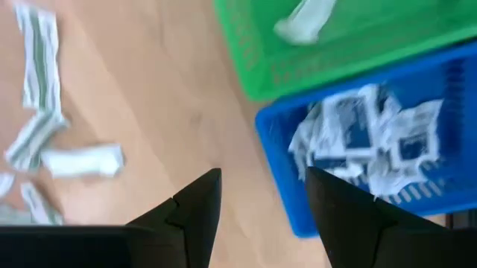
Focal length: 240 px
1. whats the distance to the blue bin seen at (451, 134) from the gripper fingers
Measure in cm. A rough figure will do.
18 centimetres
2. If we only count the gripper's forward direction, how far is the green bin seen at (328, 52) from the fingertips, in cm? A rough figure will do.
8 centimetres
3. lateral offset of the green bin seen at (328, 52) from the gripper fingers, in cm? A rough figure will do.
right: 5 centimetres
4. Using the camera on the wrist, should the hand be nudged up or down to point right at the green bin seen at (328, 52)?
up
